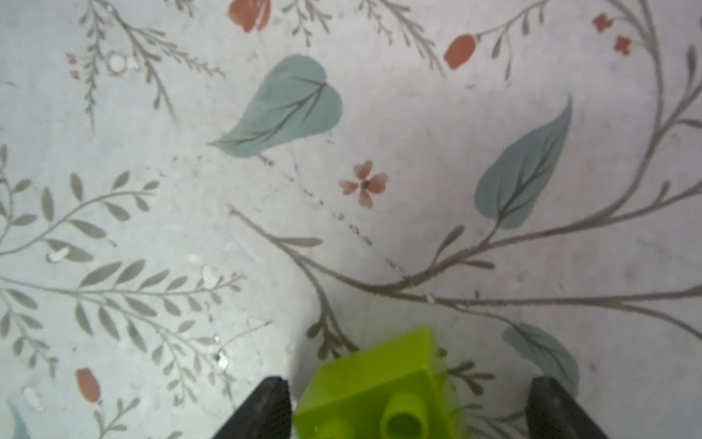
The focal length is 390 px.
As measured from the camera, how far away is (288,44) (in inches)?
3.78

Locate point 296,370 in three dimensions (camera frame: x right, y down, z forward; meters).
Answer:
(-0.013, 0.037, 0.110)

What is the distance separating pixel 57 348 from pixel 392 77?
0.378ft

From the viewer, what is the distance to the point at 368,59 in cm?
9.2

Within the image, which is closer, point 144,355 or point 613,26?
point 613,26

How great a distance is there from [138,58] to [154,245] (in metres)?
0.045

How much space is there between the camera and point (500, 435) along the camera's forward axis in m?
0.100

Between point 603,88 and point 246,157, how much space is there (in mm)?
89

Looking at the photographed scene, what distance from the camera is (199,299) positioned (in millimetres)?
112

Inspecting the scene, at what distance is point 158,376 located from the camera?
0.390ft

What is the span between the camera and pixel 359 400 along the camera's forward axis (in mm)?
86

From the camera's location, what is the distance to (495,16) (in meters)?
0.084

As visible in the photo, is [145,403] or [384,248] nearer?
[384,248]

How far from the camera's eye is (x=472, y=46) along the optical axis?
0.086 m

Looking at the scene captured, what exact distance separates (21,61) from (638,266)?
16.5 cm

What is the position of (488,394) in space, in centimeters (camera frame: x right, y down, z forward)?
(3.6, 4.1, 9.9)

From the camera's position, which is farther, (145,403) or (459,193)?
(145,403)

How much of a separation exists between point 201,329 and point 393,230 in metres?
0.058

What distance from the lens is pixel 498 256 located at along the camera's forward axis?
9.3cm

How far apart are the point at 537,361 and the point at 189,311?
0.092m

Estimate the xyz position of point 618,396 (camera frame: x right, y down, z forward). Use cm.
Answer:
(6.7, 4.1, 9.2)
